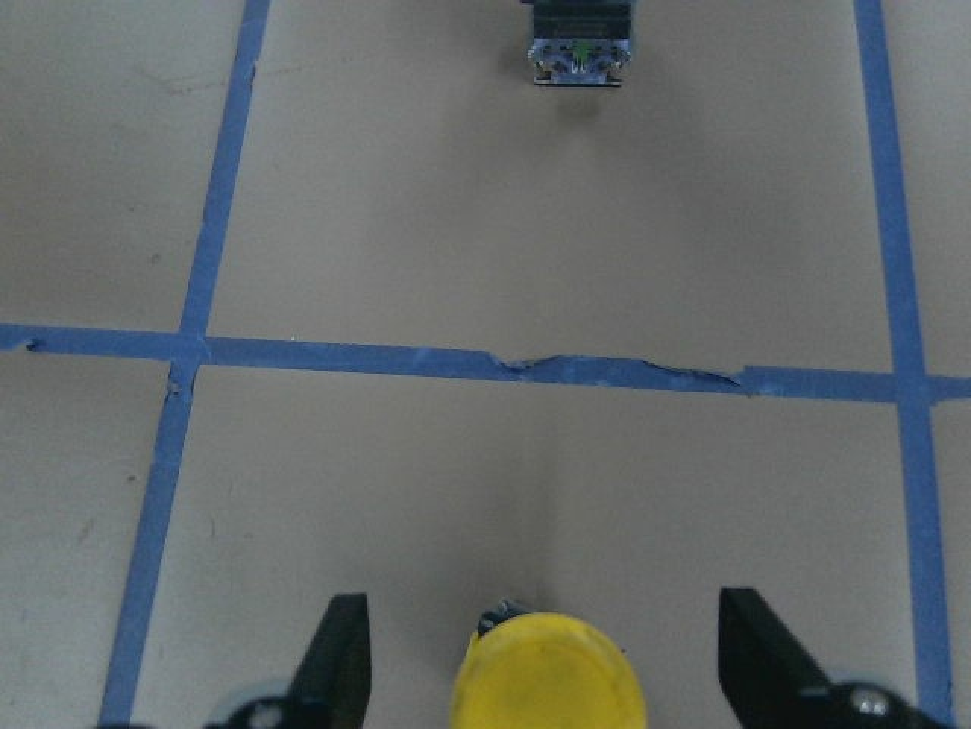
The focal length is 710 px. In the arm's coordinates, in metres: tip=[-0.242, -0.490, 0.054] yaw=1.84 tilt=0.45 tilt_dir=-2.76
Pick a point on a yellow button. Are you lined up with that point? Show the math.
Yellow button: pixel (545, 694)
Going straight down, the gripper lands at: (541, 620)
Offset right in the picture: about 0.000 m
Offset up in the picture: about -0.018 m
Picture right, in the arm's axes = (cos(yaw), sin(yaw)) = (cos(1.84), sin(1.84)) = (-0.266, 0.964)
Picture up, in the arm's axes = (-sin(yaw), cos(yaw)) = (-0.964, -0.266)
Move = offset right * picture right + offset up * picture up = 0.000 * (-0.266, 0.964) + (-0.018) * (-0.964, -0.266) = (0.017, 0.005) m
Target = tip + move = (-0.242, -0.490) + (0.017, 0.005) = (-0.225, -0.485) m
Length of the move = sqrt(0.017^2 + 0.005^2) = 0.018 m
Lined up (within 0.02 m)? 0.018 < 0.02, so yes
